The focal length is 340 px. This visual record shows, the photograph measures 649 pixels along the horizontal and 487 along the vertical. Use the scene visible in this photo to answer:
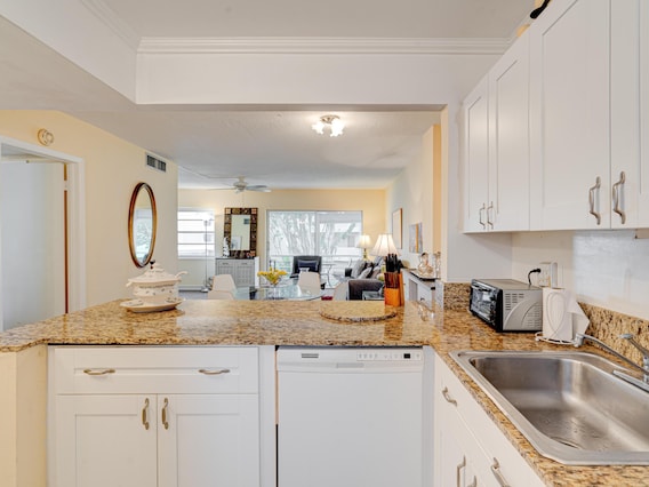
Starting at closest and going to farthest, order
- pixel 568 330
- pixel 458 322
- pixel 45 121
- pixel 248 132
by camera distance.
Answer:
pixel 568 330 < pixel 458 322 < pixel 45 121 < pixel 248 132

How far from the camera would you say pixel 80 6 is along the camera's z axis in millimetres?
1590

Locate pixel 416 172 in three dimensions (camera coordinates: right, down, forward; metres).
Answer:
(1.29, -0.99, 4.64)

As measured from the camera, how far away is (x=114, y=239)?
375 centimetres

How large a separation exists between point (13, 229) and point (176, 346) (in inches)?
112

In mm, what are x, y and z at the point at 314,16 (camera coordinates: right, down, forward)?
(-46, -1149, 1712)

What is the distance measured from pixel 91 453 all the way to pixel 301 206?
6.80 meters

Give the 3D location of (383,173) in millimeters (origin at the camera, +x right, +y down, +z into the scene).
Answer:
(1039, -1228, 5852)

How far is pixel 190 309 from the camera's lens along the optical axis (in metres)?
2.07

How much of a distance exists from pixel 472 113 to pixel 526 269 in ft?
2.92

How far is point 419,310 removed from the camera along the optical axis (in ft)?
6.51

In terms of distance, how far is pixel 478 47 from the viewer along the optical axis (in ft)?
6.22

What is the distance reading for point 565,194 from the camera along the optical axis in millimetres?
1049

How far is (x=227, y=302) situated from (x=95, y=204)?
2158mm

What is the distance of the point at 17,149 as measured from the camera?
107 inches

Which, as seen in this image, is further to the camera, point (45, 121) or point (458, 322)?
point (45, 121)

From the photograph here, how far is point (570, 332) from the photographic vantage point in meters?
1.33

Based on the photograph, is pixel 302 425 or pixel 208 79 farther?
pixel 208 79

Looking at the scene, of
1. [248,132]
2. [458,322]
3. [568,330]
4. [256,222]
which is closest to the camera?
[568,330]

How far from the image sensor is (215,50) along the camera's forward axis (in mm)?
1946

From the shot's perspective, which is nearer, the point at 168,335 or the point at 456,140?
the point at 168,335

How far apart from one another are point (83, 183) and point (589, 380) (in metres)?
4.01

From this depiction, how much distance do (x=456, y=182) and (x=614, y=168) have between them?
110cm
